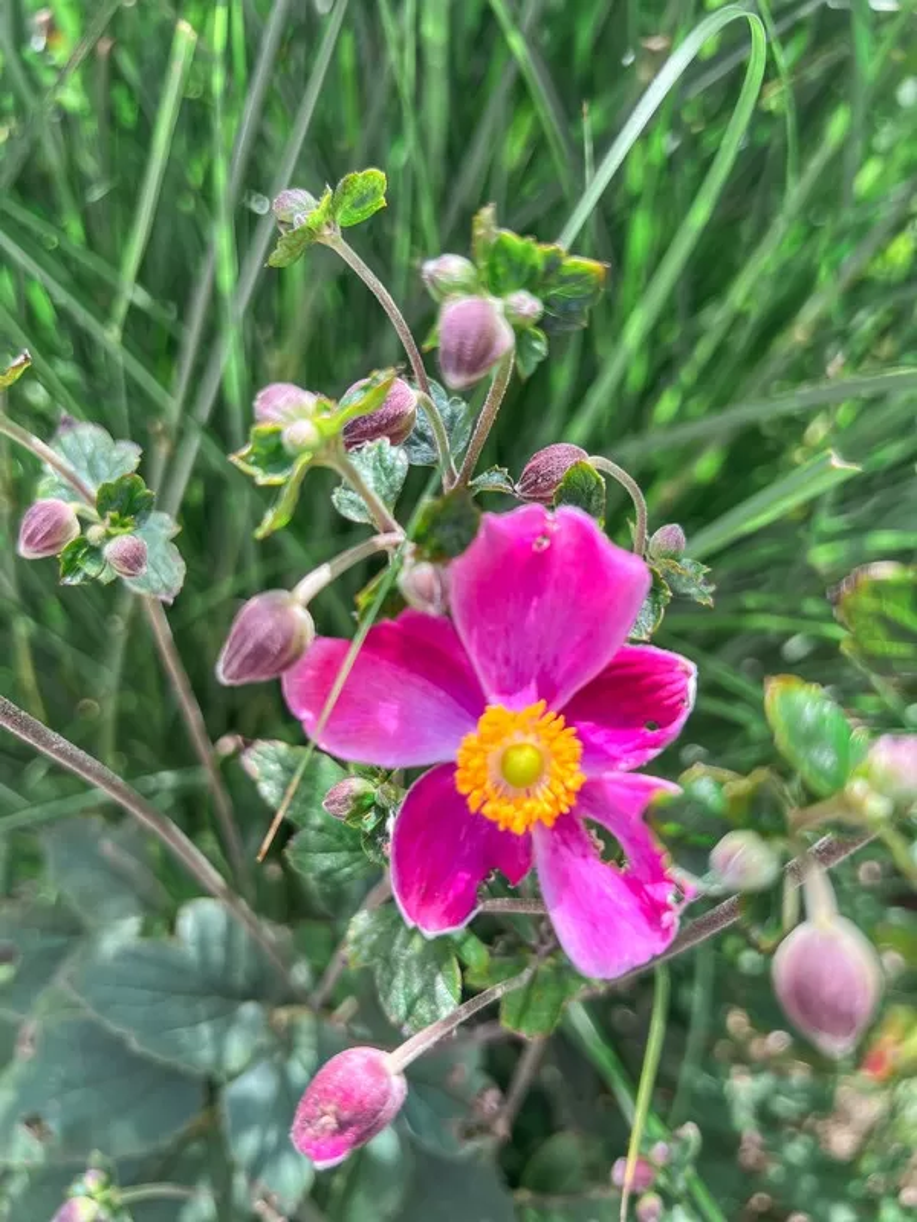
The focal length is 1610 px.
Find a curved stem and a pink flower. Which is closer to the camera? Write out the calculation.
Curved stem: pixel (486, 417), depth ~ 20.8 cm
Pink flower: pixel (521, 735), depth ~ 23.3 cm
Compare the depths: 20.8 < 23.3
Answer: curved stem
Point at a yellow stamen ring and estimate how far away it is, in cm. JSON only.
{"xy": [520, 767], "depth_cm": 23.1}
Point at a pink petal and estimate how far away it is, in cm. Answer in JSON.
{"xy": [543, 602], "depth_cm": 22.9}
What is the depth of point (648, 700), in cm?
23.3
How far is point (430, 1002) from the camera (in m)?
0.24
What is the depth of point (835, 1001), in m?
0.19
